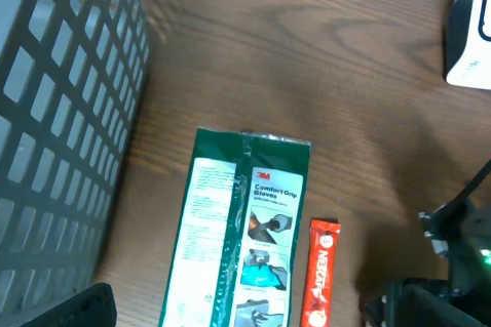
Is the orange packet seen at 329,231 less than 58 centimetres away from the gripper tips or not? yes
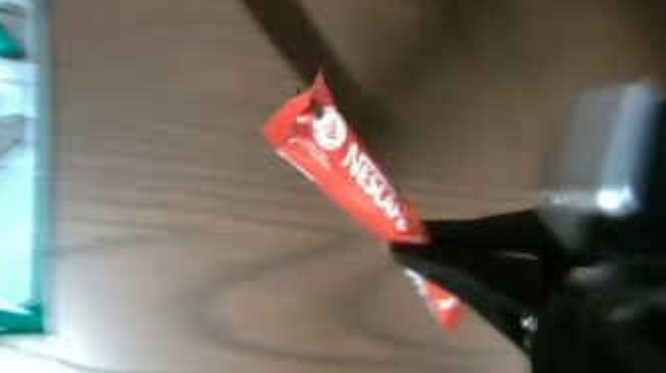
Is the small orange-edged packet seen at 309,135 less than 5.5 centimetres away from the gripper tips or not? no
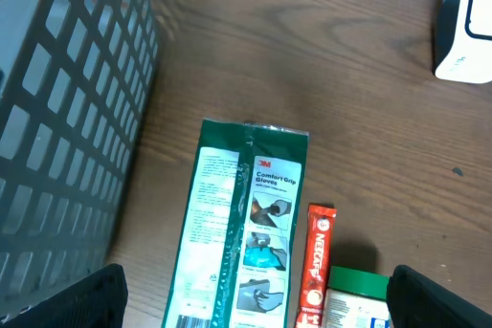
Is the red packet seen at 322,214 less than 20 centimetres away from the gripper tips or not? no
